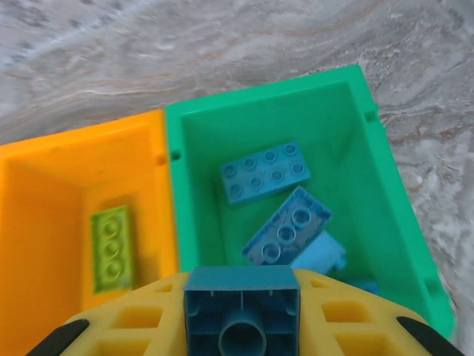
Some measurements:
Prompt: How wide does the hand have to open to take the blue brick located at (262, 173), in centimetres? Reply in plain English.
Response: The estimated width of the blue brick located at (262, 173) is 3.2 cm.

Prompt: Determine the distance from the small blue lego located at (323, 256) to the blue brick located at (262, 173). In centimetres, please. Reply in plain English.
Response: Taking depth into account, the small blue lego located at (323, 256) and the blue brick located at (262, 173) are 7.2 cm apart.

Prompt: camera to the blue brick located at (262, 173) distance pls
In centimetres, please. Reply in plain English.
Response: From the viewpoint of this photo, the blue brick located at (262, 173) is 21.7 cm away.

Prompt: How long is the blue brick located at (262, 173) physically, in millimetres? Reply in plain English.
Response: The span of the blue brick located at (262, 173) along its longest direction is 63 mm.

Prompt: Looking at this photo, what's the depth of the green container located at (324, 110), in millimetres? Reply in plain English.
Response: The estimated depth of the green container located at (324, 110) from the camera is 186 mm.

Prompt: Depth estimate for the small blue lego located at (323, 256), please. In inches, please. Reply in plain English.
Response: Looking through the camera, the small blue lego located at (323, 256) is about 7.1 in away.

